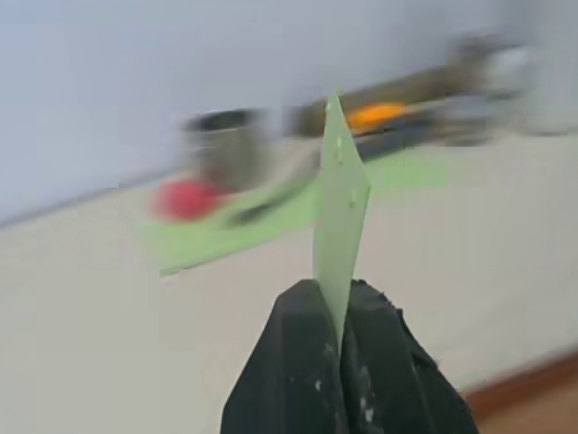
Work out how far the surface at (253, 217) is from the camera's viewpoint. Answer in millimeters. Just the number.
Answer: 493
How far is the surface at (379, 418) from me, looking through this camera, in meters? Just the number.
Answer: 0.059
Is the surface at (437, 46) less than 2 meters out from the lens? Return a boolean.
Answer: True
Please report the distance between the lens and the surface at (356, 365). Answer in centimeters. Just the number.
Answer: 6.6
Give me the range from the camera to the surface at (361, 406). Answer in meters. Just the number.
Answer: 0.061
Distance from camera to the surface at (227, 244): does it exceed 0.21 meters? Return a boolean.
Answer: True
